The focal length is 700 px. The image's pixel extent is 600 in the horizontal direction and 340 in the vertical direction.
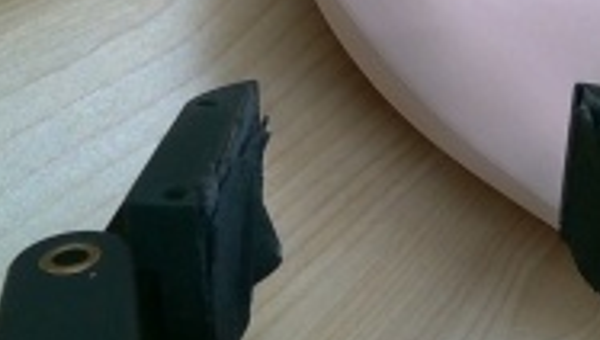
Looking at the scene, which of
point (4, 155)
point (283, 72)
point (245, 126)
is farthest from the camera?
point (283, 72)

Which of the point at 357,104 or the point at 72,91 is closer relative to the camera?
the point at 72,91

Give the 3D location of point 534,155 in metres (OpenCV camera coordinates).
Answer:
(0.053, -0.003, 0.155)

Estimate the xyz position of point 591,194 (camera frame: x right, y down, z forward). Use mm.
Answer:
(40, 3, 93)

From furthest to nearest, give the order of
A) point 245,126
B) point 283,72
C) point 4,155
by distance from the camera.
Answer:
1. point 283,72
2. point 4,155
3. point 245,126

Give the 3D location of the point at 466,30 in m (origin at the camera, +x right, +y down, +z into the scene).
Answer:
(0.038, -0.031, 0.152)

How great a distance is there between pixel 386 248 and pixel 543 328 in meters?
0.051

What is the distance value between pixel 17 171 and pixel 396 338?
97 millimetres

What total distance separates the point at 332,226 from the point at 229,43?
0.054 metres

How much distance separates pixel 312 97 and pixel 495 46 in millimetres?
53

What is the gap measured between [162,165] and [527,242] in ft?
0.462

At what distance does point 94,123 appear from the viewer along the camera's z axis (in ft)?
0.537

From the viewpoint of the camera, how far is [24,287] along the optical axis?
0.070m

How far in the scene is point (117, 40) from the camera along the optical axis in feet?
0.561

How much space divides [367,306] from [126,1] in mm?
97

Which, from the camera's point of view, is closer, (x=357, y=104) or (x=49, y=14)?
(x=49, y=14)

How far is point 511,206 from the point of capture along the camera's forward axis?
19.7 centimetres

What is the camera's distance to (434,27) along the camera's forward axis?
0.153m

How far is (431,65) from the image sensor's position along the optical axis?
0.509ft

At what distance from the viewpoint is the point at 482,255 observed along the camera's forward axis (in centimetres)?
18.9

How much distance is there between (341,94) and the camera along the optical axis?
18.9 centimetres

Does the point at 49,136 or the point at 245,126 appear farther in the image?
the point at 49,136

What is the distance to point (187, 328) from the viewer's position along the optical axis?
0.258 ft
